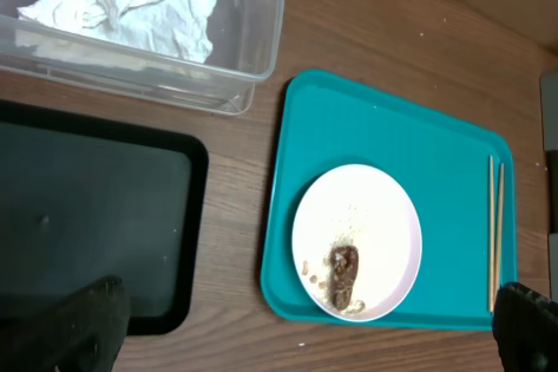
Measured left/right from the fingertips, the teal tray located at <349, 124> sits five centimetres to the right.
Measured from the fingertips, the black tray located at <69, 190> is thirty-five centimetres away.
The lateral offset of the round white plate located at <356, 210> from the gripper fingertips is five centimetres to the right.
